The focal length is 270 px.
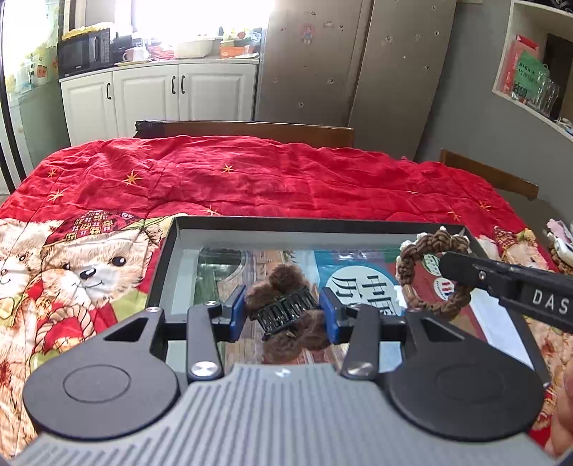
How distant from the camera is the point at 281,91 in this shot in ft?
3.638

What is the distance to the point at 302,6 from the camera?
33.06 inches

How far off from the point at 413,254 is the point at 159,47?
1.856m

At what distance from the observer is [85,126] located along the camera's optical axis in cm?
134.8

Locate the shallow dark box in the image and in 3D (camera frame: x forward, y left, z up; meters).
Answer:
(315, 224), at (0.241, -0.029, 0.003)

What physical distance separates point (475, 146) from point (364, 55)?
67.5cm

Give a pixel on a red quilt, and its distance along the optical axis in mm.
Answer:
(251, 172), 350 mm

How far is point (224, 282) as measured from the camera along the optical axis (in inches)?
8.37

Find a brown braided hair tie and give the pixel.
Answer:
[435,272]

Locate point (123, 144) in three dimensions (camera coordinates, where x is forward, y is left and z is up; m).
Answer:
(0.373, 0.269, 0.140)

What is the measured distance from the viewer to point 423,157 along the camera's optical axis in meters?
1.372

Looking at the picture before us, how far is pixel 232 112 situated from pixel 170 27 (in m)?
0.903

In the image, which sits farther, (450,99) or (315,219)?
(450,99)

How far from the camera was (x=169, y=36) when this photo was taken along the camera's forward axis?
1397 mm

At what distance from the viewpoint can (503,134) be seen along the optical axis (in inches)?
31.62

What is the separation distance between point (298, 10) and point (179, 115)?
947 millimetres

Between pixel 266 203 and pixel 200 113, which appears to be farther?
pixel 200 113

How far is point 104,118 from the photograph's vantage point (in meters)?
1.347

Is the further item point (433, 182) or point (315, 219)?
point (433, 182)

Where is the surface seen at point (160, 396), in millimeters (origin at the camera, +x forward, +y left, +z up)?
(47, 28, -39)
